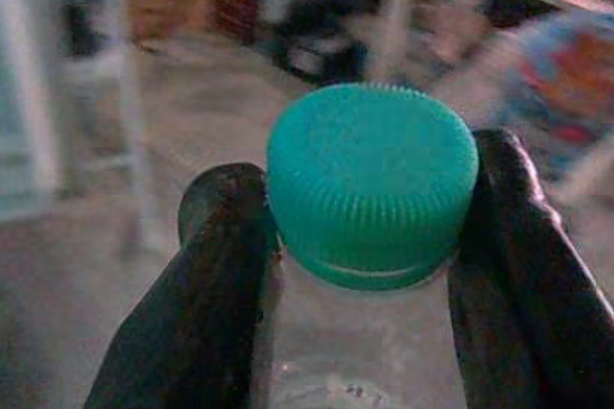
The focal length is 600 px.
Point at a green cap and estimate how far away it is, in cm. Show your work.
Position in the image: (373, 179)
Endpoints: (267, 176), (470, 199)
Size in the image = √((470 − 267)² + (199 − 176)²) = 204 px
Physical size ≈ 2.7 cm
Distance = focal length × physical size ÷ size in the image = 600 × 2.7 ÷ 204 = 7.9 cm
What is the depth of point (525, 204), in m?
0.075
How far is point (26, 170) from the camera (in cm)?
73.9
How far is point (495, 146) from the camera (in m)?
0.088
